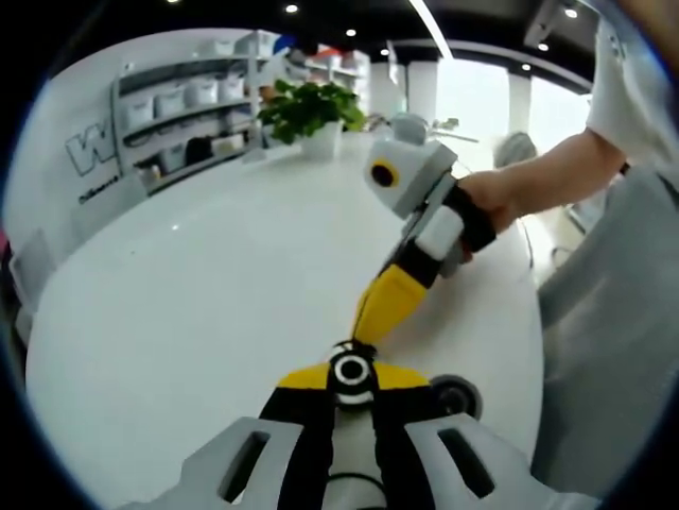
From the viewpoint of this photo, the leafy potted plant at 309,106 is 0.58 m away.
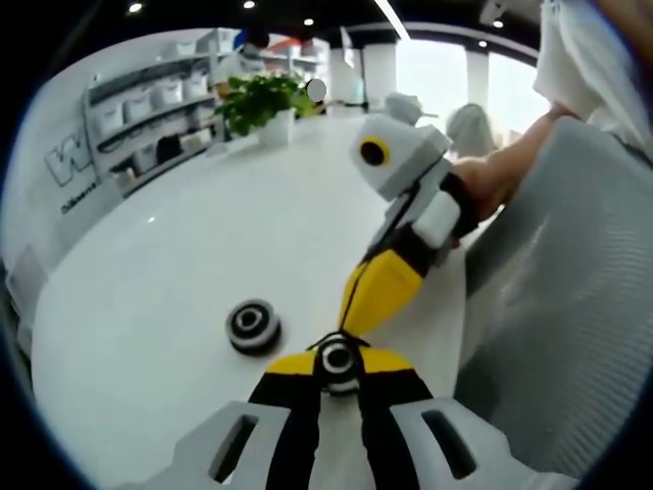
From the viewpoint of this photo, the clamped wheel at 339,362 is 0.12 m away.
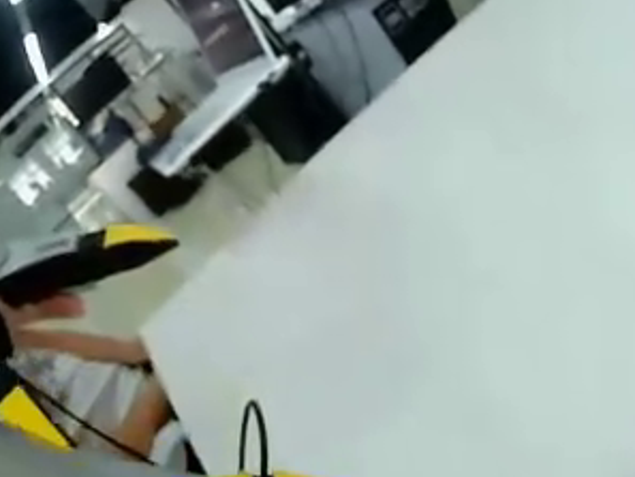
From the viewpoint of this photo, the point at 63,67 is 4.32 m away.
